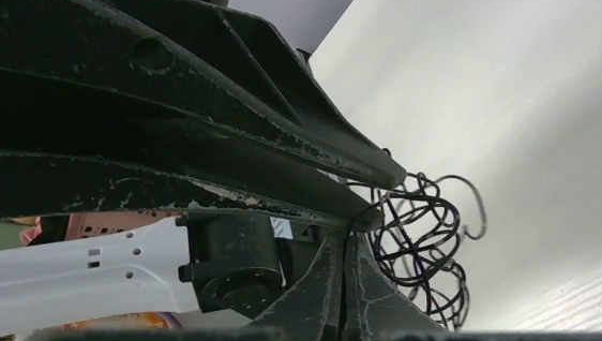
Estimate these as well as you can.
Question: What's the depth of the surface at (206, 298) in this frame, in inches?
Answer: 13.9 inches

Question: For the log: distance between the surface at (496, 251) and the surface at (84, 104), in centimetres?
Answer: 27.9 centimetres

